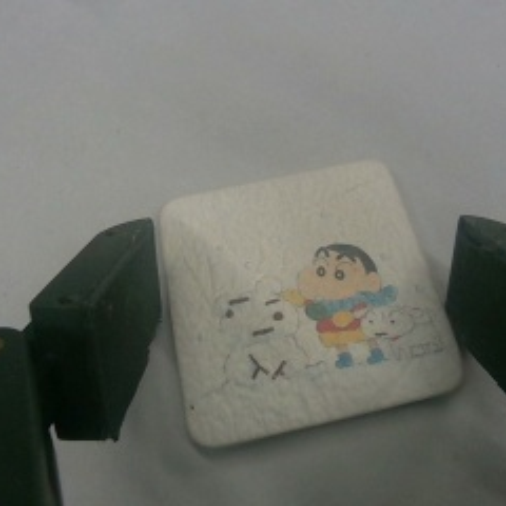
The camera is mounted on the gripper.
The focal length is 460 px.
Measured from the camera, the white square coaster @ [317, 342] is 3.7 in away.
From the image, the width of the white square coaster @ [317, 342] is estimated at 2.2 in.
